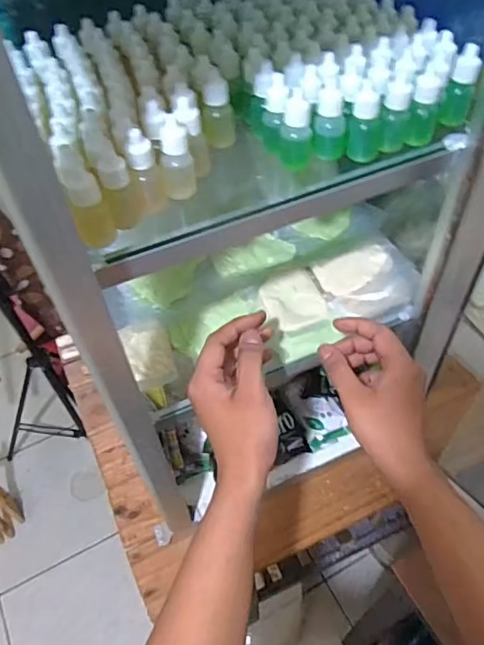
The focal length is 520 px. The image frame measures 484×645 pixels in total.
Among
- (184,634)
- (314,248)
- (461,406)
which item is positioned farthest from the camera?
(461,406)

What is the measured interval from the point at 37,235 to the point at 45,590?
1.43 metres

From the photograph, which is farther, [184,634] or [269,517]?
[269,517]

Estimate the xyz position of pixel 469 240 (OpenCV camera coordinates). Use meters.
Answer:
(0.188, -0.067, 0.436)

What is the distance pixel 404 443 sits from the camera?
1.395ft

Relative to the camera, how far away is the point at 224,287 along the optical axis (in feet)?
1.89

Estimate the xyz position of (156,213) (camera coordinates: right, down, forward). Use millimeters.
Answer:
(-61, -77, 376)

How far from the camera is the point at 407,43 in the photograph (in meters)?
0.40

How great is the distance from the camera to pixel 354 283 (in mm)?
572

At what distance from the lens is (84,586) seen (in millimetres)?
1414

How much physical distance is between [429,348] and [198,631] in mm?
346

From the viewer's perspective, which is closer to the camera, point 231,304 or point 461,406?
point 231,304

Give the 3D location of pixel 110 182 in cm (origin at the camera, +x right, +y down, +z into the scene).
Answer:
(-8.4, -8.8, 33.6)

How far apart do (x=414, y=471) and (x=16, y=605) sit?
1.37 m

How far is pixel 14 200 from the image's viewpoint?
26.4 centimetres

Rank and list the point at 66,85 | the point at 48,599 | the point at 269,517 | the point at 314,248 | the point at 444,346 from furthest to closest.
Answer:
the point at 48,599 > the point at 269,517 > the point at 314,248 > the point at 444,346 > the point at 66,85

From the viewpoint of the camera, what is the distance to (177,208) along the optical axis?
0.39 meters

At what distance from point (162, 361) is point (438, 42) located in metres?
0.37

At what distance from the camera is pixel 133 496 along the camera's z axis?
714mm

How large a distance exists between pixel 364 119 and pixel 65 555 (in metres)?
1.46

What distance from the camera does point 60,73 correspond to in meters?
0.40

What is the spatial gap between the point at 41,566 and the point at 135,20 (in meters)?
1.43
